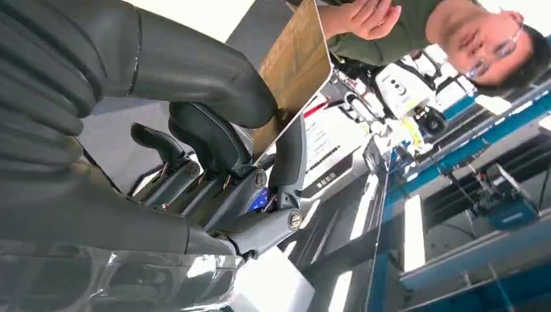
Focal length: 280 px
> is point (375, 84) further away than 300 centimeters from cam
No.
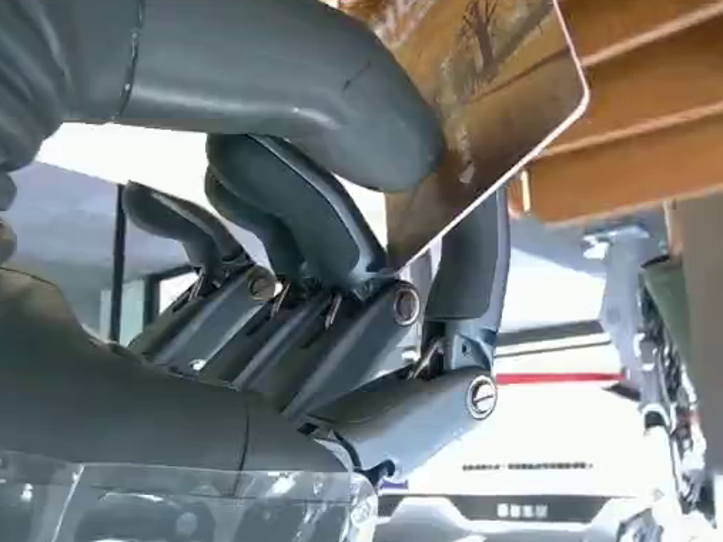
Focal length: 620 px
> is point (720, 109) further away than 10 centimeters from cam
Yes.
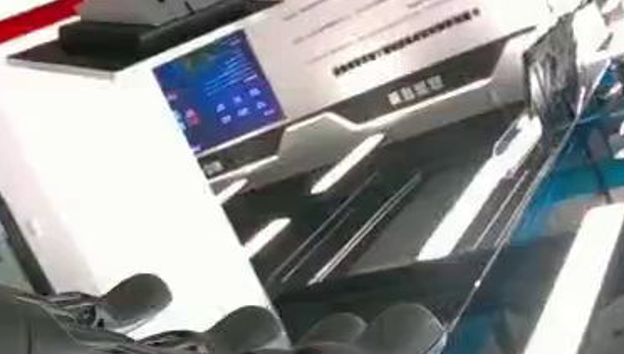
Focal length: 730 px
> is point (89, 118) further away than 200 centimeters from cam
Yes.
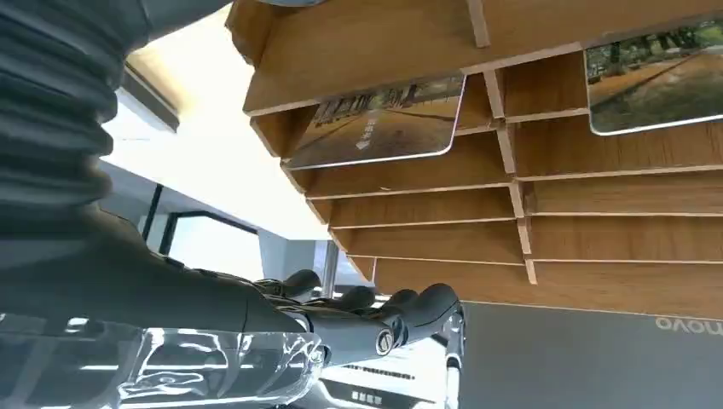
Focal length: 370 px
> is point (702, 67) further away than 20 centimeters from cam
No.
